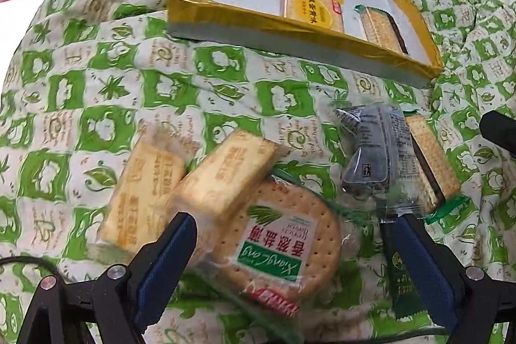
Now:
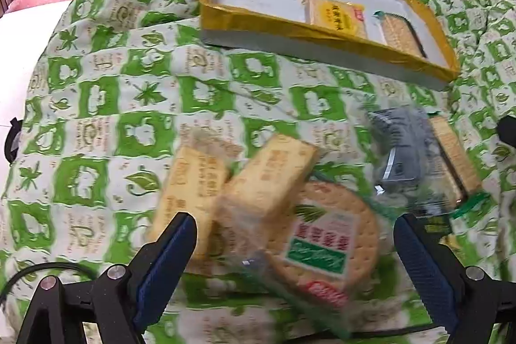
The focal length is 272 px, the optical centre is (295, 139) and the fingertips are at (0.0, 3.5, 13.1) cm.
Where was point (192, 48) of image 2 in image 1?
[158, 41]
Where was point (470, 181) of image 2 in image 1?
[447, 185]
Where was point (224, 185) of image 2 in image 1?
[179, 183]
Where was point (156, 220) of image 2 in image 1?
[110, 216]
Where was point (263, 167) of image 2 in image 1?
[218, 165]
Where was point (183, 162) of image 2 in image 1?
[139, 158]
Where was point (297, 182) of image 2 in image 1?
[253, 182]
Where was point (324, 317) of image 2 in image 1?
[275, 325]
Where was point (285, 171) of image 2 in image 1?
[241, 170]
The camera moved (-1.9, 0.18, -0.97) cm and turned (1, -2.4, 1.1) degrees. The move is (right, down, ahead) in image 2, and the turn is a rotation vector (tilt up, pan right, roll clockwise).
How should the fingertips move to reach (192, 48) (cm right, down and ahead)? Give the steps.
In image 1: (158, 41)
Lens distortion: too large to triangulate
Depth ≈ 21.0 cm
Right of the camera ≈ -8.7 cm
Down from the camera ≈ -7.7 cm
From the fingertips = (right, down, depth) − fingertips = (-8.7, -7.7, 21.0) − (0.0, 3.5, 13.1) = (-8.7, -11.2, 7.9) cm
Is that point where the fingertips would close? no
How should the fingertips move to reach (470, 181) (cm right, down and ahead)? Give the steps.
In image 1: (447, 185)
Lens distortion: too large to triangulate
Depth ≈ 21.6 cm
Right of the camera ≈ 16.4 cm
Down from the camera ≈ 4.0 cm
From the fingertips = (right, down, depth) − fingertips = (16.4, 4.0, 21.6) − (0.0, 3.5, 13.1) = (16.4, 0.5, 8.5) cm
Is that point where the fingertips would close? no
